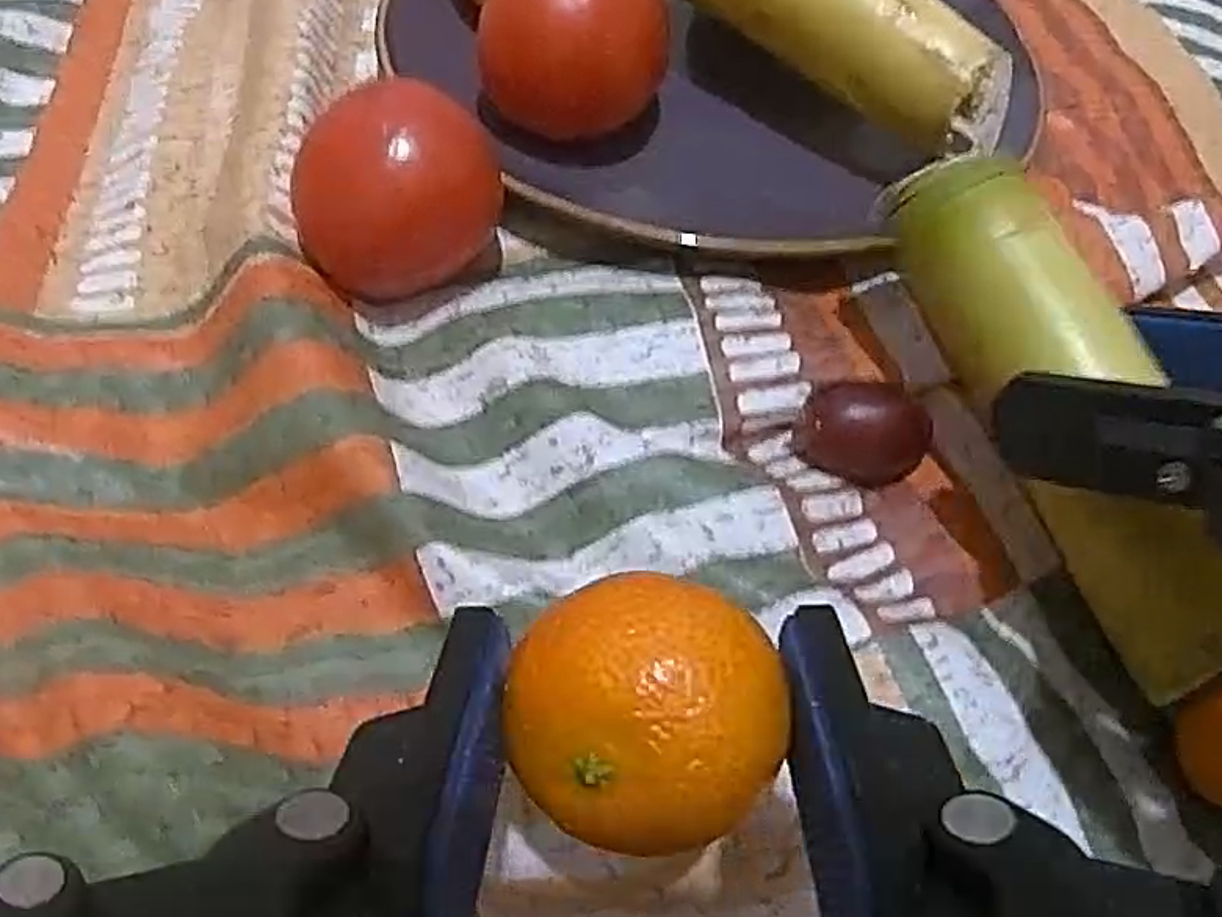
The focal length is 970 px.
Q: How wide is the red tomato at (392,174) from the gripper's point of view?
A: 44 millimetres
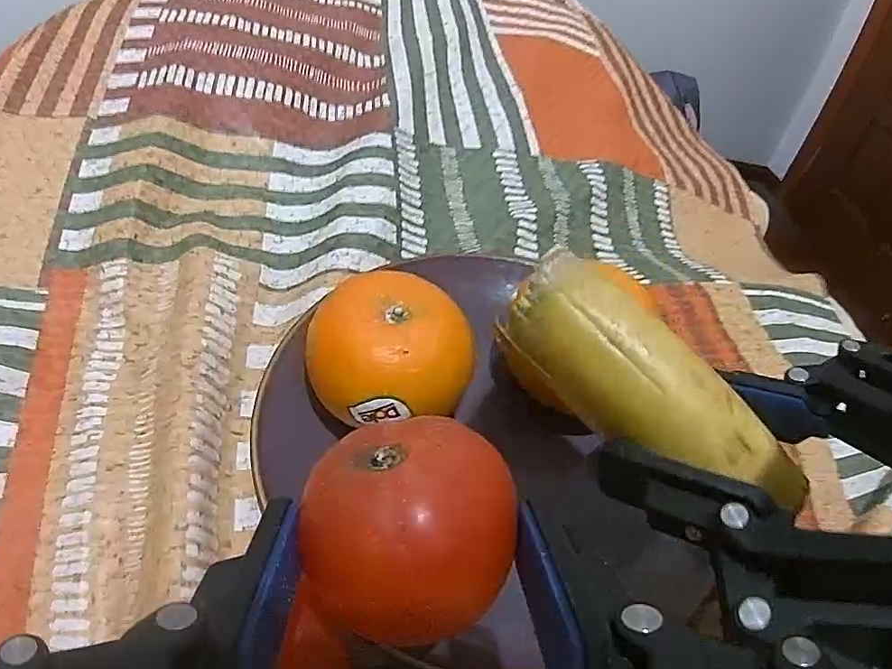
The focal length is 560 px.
Q: How wide is the tomato at (408,511) from the gripper's point of view?
A: 44 millimetres
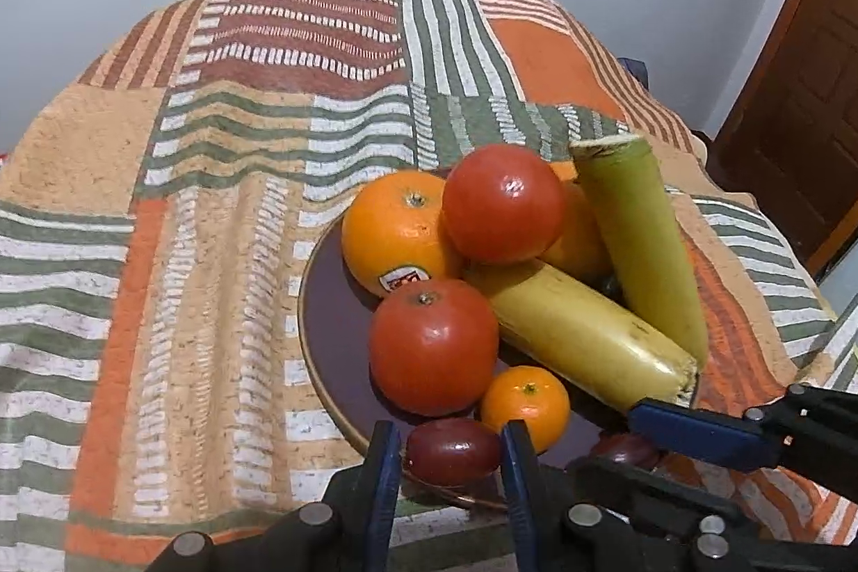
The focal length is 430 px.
Q: How wide is the shiny red tomato at (505,197) from the gripper's point of view?
A: 45 millimetres
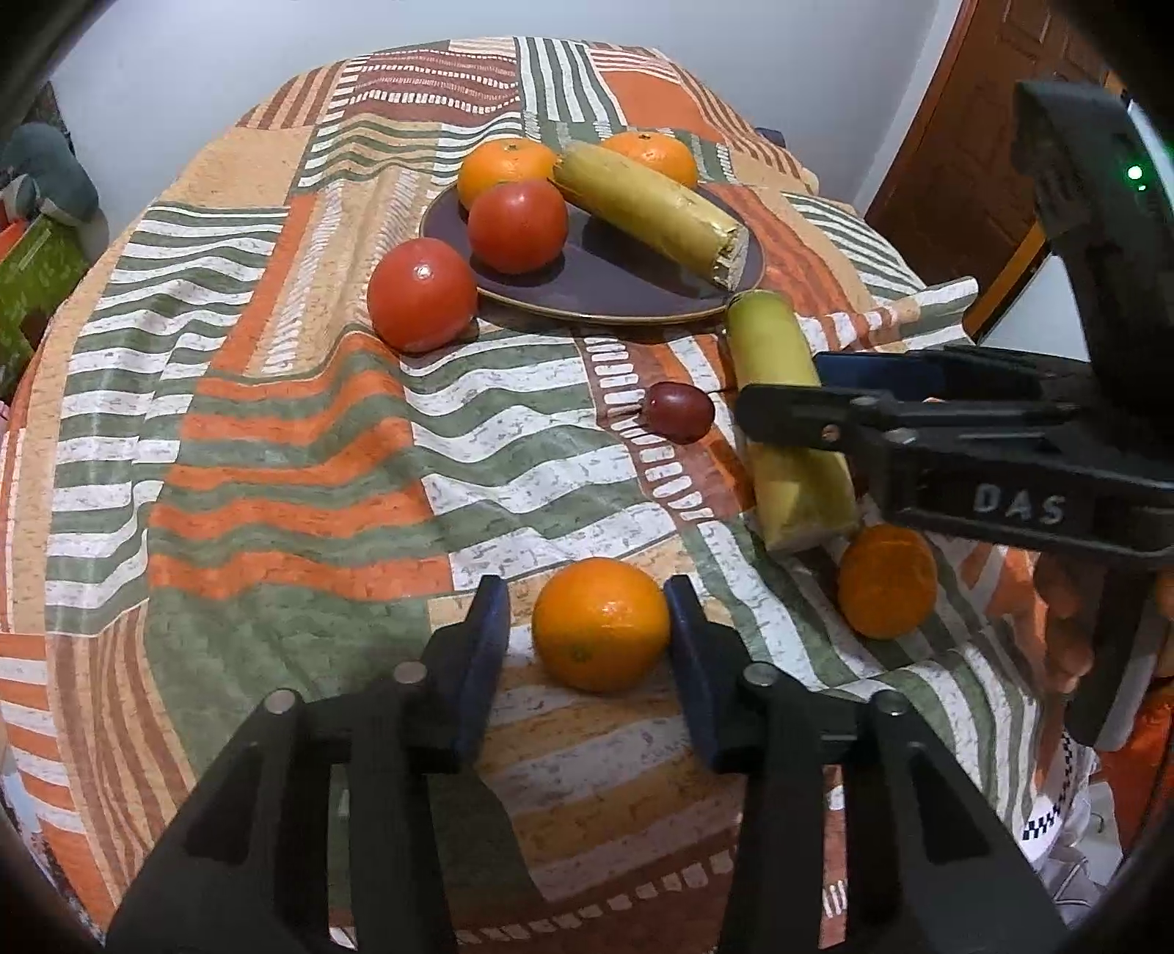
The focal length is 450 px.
Q: How wide is the orange at (601,614) from the gripper's point of view?
A: 32 millimetres
